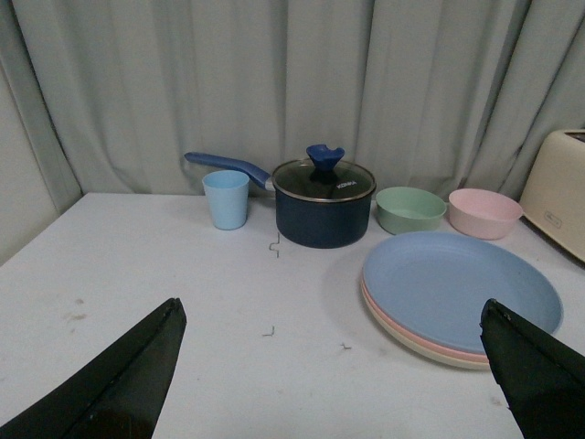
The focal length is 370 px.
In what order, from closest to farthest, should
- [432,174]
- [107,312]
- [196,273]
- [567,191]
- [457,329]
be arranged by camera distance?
[457,329], [107,312], [196,273], [567,191], [432,174]

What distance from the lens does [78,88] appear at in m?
0.583

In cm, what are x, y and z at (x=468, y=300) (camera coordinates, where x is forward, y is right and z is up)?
(46.5, 22.6, -9.7)

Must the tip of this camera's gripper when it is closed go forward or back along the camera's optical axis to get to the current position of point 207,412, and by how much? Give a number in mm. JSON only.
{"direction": "forward", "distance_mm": 240}

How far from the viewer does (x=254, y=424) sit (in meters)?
0.332

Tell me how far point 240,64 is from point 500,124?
446mm

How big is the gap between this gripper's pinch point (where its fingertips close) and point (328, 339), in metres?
0.338

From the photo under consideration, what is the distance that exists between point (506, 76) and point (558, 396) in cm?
64.5

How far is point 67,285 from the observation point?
49.6 cm

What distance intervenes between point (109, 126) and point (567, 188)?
76.3 centimetres

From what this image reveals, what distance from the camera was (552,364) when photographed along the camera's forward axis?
2.96 inches

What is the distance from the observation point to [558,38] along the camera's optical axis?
53.7cm

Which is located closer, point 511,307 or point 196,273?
point 511,307

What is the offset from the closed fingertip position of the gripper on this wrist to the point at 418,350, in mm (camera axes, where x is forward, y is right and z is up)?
(285, 125, -112)

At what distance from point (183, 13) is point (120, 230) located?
35.8 centimetres

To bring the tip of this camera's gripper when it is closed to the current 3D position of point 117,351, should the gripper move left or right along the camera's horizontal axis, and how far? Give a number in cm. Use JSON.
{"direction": "left", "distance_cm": 4.6}

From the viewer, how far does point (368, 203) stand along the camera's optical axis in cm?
57.0

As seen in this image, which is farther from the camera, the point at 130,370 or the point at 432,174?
the point at 432,174

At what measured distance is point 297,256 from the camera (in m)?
0.562

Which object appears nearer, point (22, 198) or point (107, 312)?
point (107, 312)

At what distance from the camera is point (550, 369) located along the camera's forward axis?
0.249 feet

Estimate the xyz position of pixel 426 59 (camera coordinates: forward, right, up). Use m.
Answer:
(0.551, 0.204, 0.251)

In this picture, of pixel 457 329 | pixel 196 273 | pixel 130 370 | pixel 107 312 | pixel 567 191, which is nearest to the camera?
pixel 130 370

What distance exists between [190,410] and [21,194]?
46.4cm

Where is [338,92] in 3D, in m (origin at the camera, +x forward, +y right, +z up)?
(0.591, 0.076, 0.214)

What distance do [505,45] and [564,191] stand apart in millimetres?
247

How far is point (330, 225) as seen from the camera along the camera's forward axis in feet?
1.805
